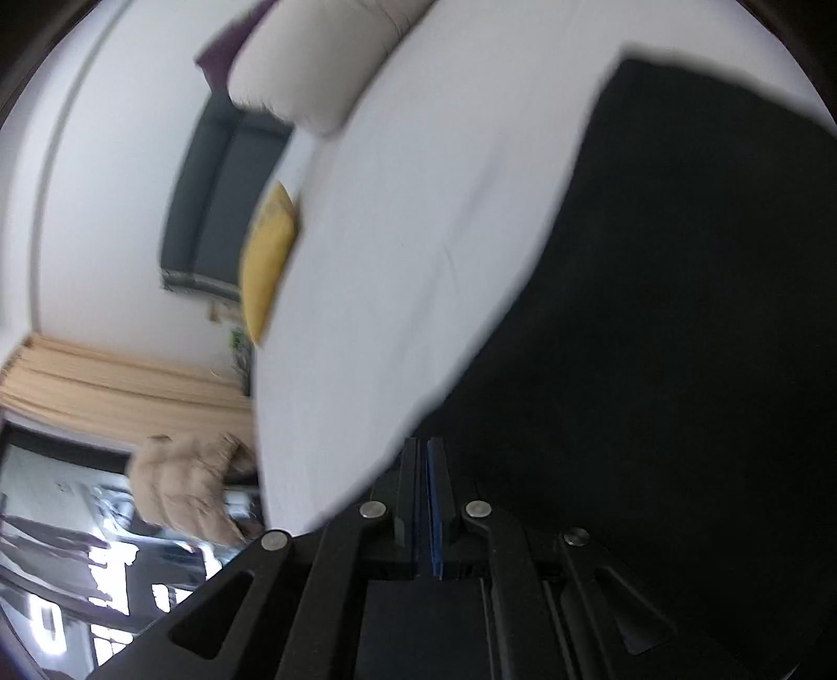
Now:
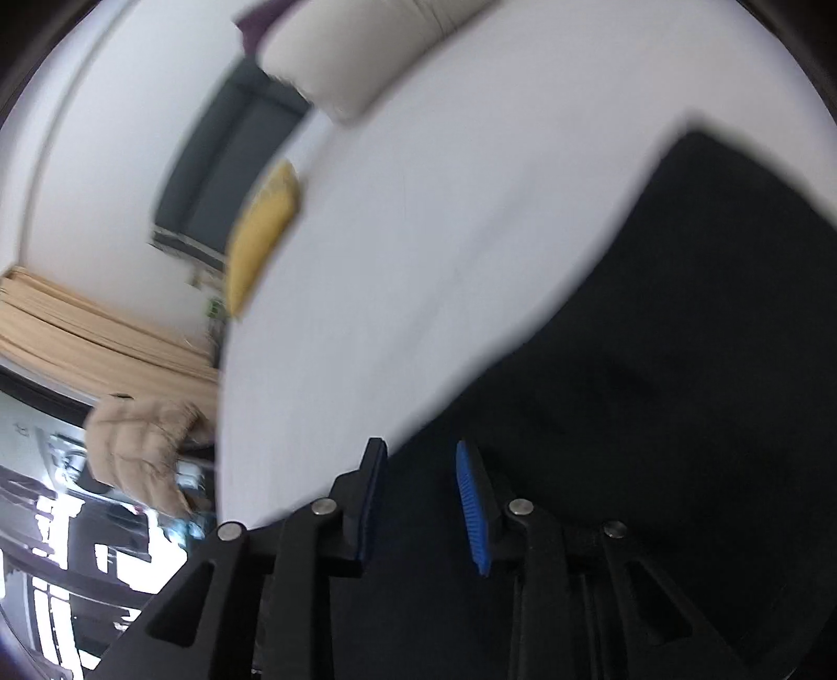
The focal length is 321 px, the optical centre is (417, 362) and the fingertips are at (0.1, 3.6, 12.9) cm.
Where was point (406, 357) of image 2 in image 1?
[414, 347]
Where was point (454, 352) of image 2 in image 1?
[456, 332]
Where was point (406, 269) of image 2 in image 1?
[403, 262]
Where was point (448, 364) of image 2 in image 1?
[452, 345]
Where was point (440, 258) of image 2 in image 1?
[430, 245]
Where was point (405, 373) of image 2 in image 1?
[415, 362]
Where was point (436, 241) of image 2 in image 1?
[425, 230]
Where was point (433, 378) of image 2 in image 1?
[441, 361]
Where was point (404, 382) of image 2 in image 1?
[415, 371]
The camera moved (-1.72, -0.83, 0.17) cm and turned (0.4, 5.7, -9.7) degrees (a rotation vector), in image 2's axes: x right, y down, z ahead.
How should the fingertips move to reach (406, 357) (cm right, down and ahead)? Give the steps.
In image 1: (414, 347)
Lens distortion: small
Corrected for the turn = (414, 347) rotated by (-0.4, -5.7, 9.7) degrees = (384, 346)
Shift in x = 384 - 406 = -22 px
Pixels from centre = 384 - 417 = -33 px
Depth = (focal length * move right - pixels from centre * move ahead) / shift = (321 * (-1.72) - (-33) * 0.17) / (-22) = (-552.12 - (-5.61)) / (-22) = -546.51 / (-22) = 24.8 cm
Right of the camera = (x - centre x) * depth / focal length = (406 - 417) * 24.8 / 321 = -0.8 cm
Down from the camera = (y - centre y) * depth / focal length = (357 - 362) * 24.8 / 321 = -0.4 cm
From the fingertips = (right, down, depth) - fingertips = (-0.8, -0.4, 24.8) - (0.1, 3.6, 12.9) = (-0.9, -4.0, 11.9) cm
Between the fingers? no
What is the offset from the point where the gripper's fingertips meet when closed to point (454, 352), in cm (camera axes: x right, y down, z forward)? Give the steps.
In image 1: (456, 332)
Lens distortion: small
Corrected for the turn = (456, 332) rotated by (-0.4, -5.7, 9.7) degrees = (428, 339)
Shift in x = 428 - 454 = -26 px
Pixels from centre = 428 - 417 = 11 px
Depth = (focal length * move right - pixels from centre * move ahead) / shift = (321 * (-1.72) - 11 * 0.17) / (-26) = (-552.12 - 1.87) / (-26) = -553.99 / (-26) = 21.3 cm
Right of the camera = (x - centre x) * depth / focal length = (454 - 417) * 21.3 / 321 = 2.5 cm
Down from the camera = (y - centre y) * depth / focal length = (352 - 362) * 21.3 / 321 = -0.7 cm
From the fingertips = (right, down, depth) - fingertips = (2.5, -0.7, 21.3) - (0.1, 3.6, 12.9) = (2.4, -4.3, 8.4) cm
Between the fingers? no
